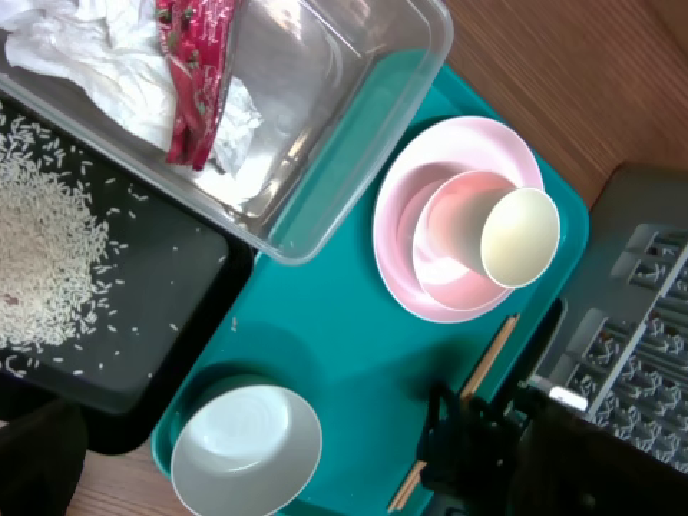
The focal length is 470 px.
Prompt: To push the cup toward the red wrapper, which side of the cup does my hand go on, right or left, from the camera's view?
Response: right

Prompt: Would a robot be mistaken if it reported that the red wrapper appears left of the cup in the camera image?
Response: no

